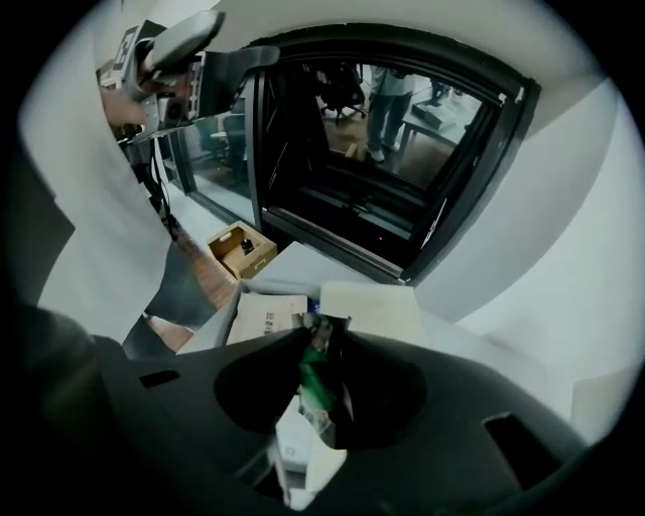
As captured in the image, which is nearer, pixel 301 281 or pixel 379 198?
pixel 301 281

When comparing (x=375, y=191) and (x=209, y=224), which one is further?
(x=209, y=224)

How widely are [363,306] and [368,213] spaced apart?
818 millimetres

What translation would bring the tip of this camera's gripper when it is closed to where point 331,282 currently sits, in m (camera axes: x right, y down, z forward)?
(0.016, -0.016, 0.091)

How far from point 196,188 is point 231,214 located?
952 millimetres

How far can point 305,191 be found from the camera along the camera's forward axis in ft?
3.211

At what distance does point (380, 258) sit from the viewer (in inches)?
28.69

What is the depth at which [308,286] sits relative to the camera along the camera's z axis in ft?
0.712

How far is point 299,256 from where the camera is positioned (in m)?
0.324

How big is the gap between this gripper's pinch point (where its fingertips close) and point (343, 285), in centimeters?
9.4

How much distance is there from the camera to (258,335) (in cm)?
16.3

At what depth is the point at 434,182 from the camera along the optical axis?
0.736 metres

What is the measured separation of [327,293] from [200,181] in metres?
2.419

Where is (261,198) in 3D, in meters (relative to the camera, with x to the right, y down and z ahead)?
(-0.352, -0.319, 0.795)

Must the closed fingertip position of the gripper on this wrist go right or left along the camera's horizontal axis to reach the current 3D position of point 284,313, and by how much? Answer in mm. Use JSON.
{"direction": "left", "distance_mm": 45}

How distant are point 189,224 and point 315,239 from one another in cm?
144.2

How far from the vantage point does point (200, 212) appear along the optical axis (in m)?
1.354

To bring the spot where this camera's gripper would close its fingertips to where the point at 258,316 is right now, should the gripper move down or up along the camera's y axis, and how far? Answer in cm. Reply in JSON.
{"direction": "down", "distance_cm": 2.7}

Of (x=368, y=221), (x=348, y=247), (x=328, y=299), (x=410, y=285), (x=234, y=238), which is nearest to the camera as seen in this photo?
(x=328, y=299)

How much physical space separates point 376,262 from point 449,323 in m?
0.461

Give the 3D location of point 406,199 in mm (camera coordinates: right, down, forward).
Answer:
(566, -379, 932)

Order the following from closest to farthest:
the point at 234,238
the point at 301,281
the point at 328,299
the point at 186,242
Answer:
the point at 328,299, the point at 301,281, the point at 234,238, the point at 186,242

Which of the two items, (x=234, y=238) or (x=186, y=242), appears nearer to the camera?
(x=234, y=238)

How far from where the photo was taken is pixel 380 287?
0.644ft

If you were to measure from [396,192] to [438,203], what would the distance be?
0.454m

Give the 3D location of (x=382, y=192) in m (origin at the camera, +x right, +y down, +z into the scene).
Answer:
(0.415, -0.436, 0.996)

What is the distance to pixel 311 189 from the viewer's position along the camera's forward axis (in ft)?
3.256
